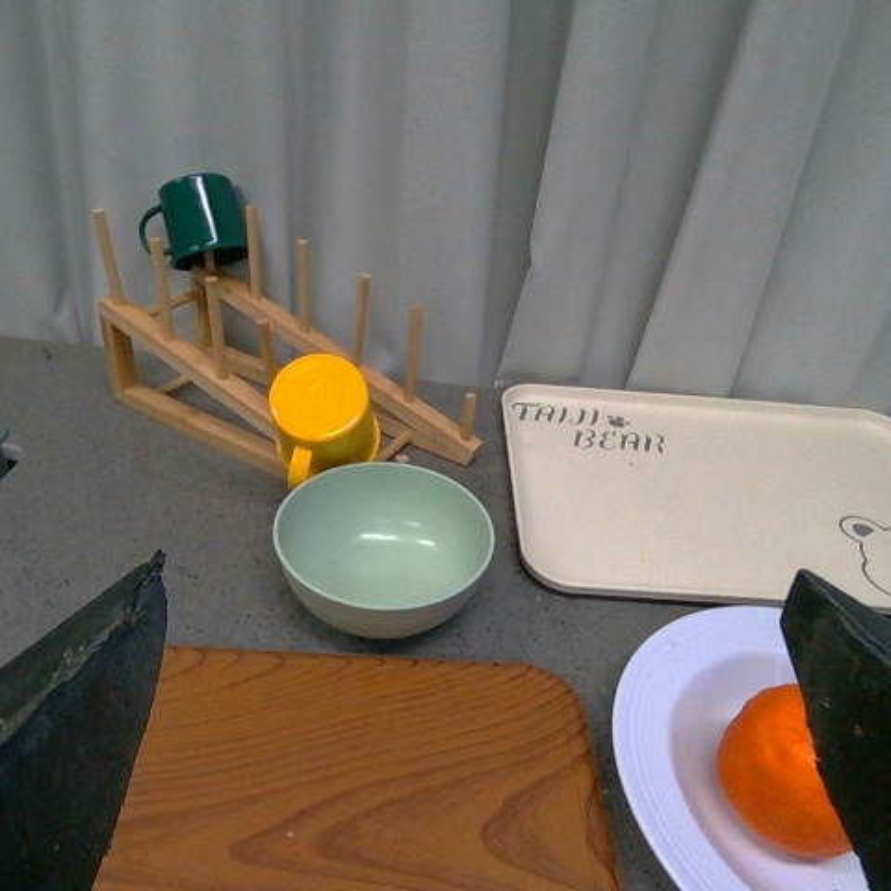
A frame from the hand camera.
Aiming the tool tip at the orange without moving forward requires 163 mm to the right and 236 mm down.
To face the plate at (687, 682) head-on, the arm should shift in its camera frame down.
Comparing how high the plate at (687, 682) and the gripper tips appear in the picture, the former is lower.
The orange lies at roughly 345 mm from the camera.
